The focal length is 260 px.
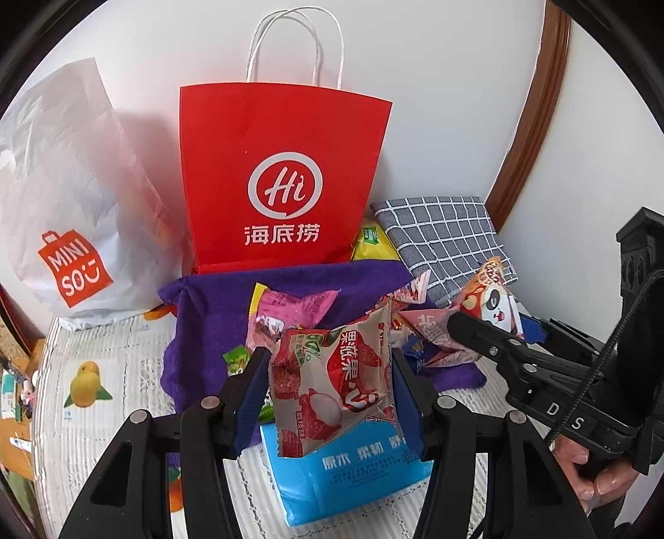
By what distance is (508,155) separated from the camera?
46.3cm

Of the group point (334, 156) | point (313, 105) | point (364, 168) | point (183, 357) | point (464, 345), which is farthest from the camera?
point (364, 168)

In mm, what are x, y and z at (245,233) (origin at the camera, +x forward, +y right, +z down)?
(293, -99, -65)

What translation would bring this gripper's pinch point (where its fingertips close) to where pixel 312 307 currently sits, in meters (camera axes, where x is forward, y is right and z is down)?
(0.146, -0.016, -0.013)

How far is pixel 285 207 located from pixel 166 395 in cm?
25.2

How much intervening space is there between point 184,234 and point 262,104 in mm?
222

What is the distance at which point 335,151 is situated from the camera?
25.3 centimetres

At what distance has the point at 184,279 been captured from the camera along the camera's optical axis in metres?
0.294

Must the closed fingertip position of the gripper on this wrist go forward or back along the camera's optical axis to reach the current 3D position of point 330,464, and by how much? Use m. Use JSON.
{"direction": "forward", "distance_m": 0.027}

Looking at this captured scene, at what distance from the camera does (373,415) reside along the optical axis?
10.3cm

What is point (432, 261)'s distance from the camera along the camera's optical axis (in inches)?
15.87

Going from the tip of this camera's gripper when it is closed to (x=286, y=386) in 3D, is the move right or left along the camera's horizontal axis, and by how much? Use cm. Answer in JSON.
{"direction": "left", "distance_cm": 1.7}

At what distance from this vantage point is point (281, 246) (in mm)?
325

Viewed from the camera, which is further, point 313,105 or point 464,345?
point 313,105

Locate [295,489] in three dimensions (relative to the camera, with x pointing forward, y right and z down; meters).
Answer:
(0.140, -0.023, 0.145)

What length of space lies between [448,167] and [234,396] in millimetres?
554

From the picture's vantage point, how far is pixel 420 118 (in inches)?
13.90

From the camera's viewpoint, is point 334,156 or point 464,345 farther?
point 334,156

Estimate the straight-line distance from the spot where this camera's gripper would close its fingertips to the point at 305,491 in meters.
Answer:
0.113

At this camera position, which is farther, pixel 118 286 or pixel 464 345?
pixel 118 286

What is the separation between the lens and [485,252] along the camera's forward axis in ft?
1.607

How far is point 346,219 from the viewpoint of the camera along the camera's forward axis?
1.077 feet

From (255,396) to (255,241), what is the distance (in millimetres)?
246

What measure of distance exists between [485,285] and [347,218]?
0.219 m

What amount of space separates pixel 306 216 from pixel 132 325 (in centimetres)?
27.5

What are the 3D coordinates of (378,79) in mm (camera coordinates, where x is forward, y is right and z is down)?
(283, 77, -312)

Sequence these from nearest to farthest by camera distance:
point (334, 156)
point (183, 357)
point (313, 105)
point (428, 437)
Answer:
point (428, 437), point (313, 105), point (183, 357), point (334, 156)
